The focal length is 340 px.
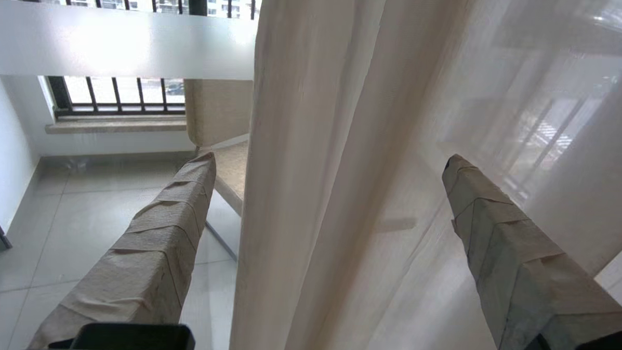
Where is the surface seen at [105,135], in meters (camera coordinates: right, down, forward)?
(-1.110, -0.212, 1.766)

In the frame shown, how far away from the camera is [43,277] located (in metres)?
1.341

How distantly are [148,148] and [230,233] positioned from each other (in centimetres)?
72.6

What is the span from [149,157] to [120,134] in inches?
8.26

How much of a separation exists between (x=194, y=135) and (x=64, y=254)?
77.6 cm

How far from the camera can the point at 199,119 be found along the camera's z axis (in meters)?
1.513

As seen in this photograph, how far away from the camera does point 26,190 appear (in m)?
1.624

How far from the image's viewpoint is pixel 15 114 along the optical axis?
151.8 cm

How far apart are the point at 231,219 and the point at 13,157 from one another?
1.029 metres

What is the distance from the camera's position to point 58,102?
1666 mm

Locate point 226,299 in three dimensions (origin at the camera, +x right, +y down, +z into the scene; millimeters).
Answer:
(-370, 550, 1438)

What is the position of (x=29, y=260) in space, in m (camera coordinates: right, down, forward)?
(-1.210, 0.366, 1.382)

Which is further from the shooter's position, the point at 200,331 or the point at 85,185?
the point at 85,185

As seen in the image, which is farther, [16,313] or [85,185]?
[85,185]

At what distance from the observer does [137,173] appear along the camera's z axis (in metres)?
1.876

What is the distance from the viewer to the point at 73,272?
4.530ft

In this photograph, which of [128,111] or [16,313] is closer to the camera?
[16,313]

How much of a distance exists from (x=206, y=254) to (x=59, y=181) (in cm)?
90.9

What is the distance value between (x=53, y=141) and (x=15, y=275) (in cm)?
70.8

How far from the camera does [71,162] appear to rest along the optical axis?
181.0 cm

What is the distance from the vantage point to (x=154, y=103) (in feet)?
6.135
